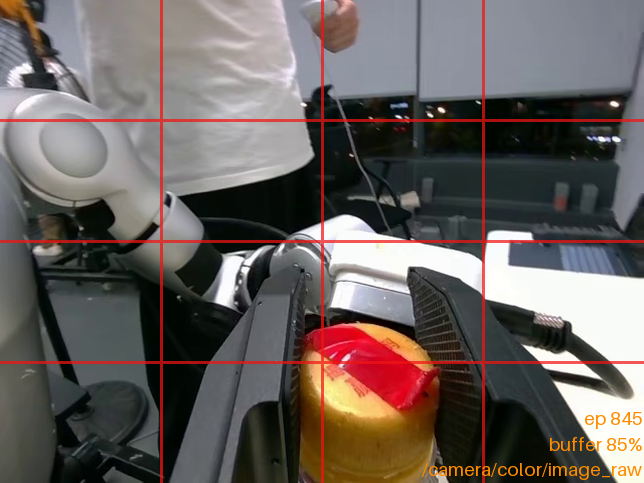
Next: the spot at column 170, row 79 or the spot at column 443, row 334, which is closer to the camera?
the spot at column 443, row 334
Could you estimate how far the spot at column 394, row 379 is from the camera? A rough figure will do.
~77 millimetres
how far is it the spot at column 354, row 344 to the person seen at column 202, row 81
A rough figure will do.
~634 millimetres
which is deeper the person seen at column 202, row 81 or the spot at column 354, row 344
the person seen at column 202, row 81
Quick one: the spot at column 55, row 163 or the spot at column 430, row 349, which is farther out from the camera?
the spot at column 55, row 163
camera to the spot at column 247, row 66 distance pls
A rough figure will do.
~666 millimetres
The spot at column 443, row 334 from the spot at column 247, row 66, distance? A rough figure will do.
~672 millimetres
